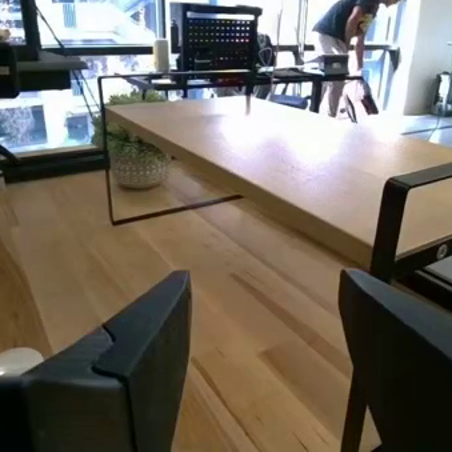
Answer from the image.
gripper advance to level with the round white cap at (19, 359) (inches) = 4.1
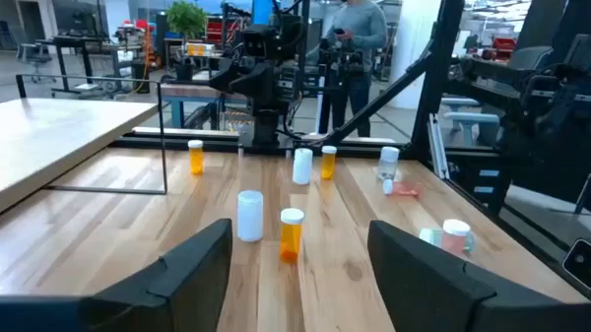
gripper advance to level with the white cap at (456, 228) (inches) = 8.6
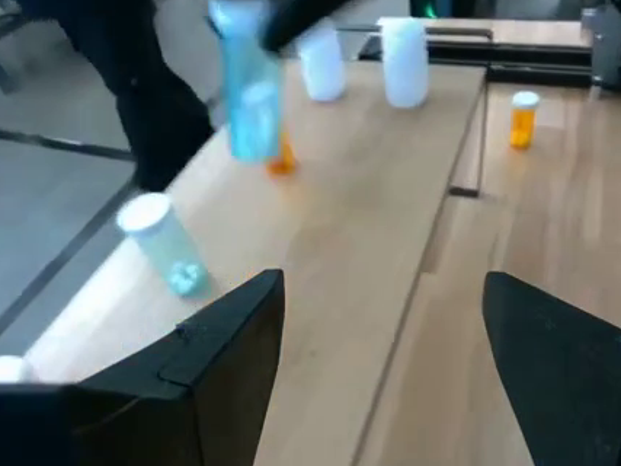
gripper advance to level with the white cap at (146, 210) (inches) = 5.0
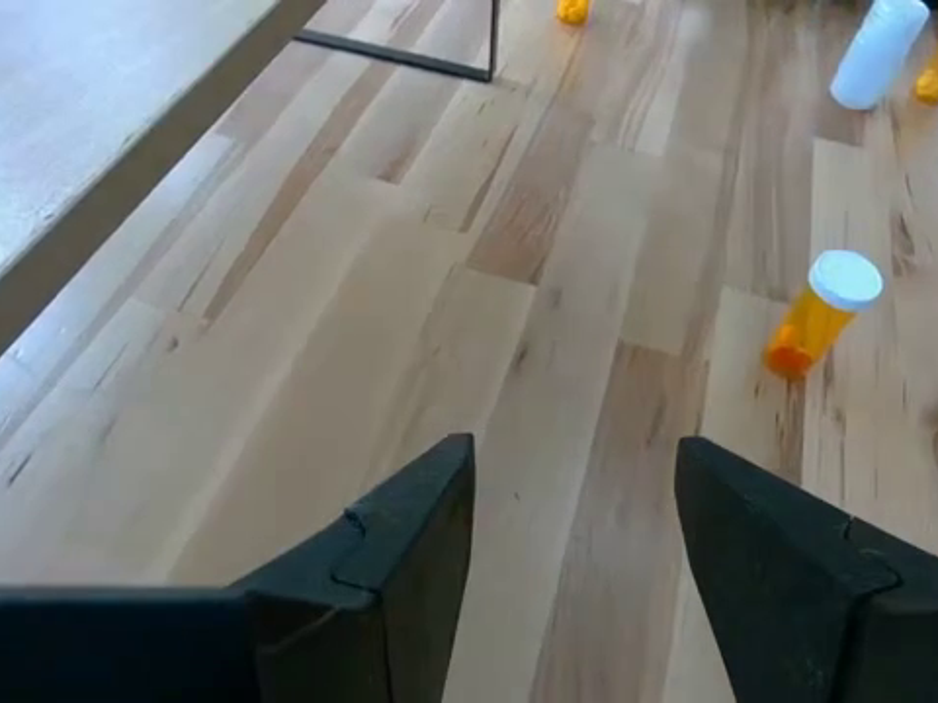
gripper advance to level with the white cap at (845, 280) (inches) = 5.7
